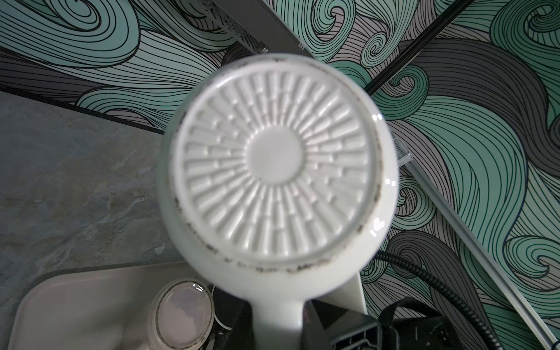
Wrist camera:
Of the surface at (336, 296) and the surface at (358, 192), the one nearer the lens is the surface at (358, 192).
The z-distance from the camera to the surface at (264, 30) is 338mm.
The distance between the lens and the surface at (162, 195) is 70mm.
